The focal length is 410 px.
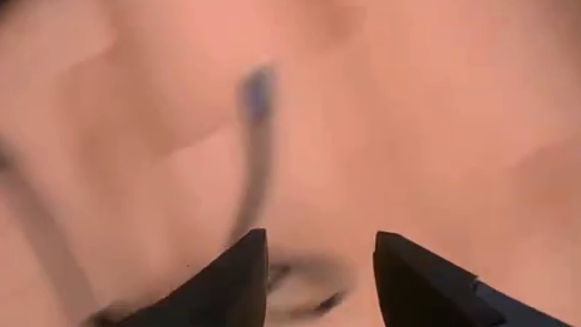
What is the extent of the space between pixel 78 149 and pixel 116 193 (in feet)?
0.125

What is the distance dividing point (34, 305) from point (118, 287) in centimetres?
5.7

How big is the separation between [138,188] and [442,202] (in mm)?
179

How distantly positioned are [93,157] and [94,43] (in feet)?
0.241

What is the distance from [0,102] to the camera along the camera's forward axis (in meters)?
0.264

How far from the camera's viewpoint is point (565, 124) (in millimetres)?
225

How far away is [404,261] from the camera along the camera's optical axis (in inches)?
3.34

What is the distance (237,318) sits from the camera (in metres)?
0.069

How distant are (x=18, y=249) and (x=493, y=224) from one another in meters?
0.287

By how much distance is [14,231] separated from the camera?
255 millimetres

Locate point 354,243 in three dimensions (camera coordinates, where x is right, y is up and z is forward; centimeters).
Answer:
(3.6, -4.6, 23.2)

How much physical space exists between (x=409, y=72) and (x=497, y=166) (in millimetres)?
72

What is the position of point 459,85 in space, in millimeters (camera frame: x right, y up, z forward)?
(96, 44, 233)

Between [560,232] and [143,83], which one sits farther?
[143,83]

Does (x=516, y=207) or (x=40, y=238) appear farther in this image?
(x=40, y=238)

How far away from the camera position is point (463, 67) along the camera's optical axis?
23.4 cm

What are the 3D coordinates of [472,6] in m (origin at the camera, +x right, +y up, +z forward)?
(0.104, 0.090, 0.236)

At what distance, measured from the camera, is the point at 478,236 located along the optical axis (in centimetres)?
22.5

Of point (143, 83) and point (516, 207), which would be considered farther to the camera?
point (143, 83)

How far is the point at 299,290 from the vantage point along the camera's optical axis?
0.764ft

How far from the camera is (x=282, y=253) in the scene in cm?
23.6
